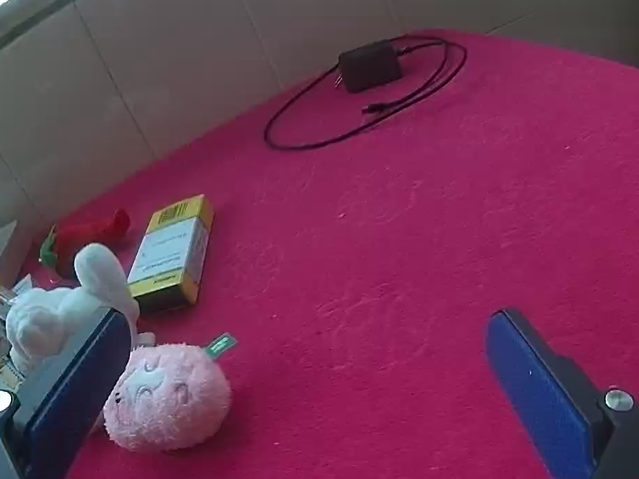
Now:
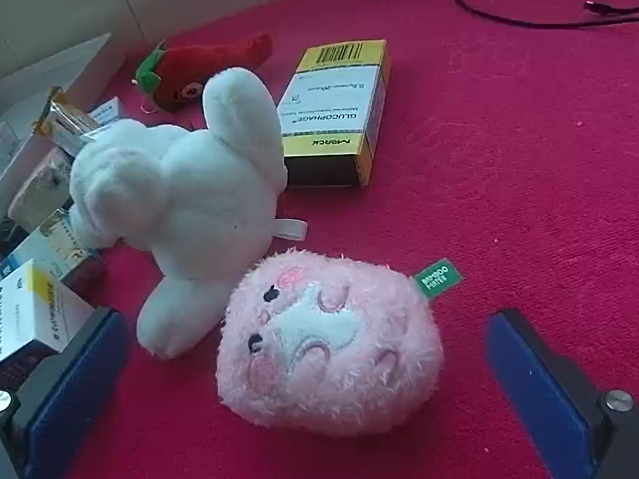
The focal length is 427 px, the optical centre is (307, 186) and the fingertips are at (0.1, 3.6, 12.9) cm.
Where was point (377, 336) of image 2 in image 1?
[173, 378]
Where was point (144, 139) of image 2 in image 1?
[45, 298]
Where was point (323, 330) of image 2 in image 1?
[147, 381]
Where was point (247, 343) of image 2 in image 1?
[114, 398]
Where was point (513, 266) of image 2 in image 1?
[285, 328]
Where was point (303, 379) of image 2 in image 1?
[142, 409]
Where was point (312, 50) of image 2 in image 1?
[155, 214]
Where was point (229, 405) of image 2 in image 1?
[113, 438]
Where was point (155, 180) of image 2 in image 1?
[55, 321]
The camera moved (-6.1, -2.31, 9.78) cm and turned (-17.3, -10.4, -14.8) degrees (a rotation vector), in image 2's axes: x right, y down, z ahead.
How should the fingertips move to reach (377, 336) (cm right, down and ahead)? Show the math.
Match in image 1: (173, 378)
Lens distortion: too large to triangulate
Estimated depth ≈ 11.0 cm
Right of the camera ≈ 1.9 cm
Down from the camera ≈ 4.1 cm
From the fingertips = (right, down, depth) - fingertips = (1.9, 4.1, 11.0) - (0.1, 3.6, 12.9) = (1.8, 0.5, -1.9) cm
Is that point where the fingertips would close? yes
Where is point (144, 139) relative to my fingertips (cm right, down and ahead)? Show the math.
Match in image 1: (45, 298)
Lens distortion: too large to triangulate
Estimated depth ≈ 16.3 cm
Right of the camera ≈ -6.6 cm
Down from the camera ≈ -1.9 cm
From the fingertips = (right, down, depth) - fingertips = (-6.6, -1.9, 16.3) - (0.1, 3.6, 12.9) = (-6.7, -5.5, 3.4) cm
Is that point where the fingertips would close? no
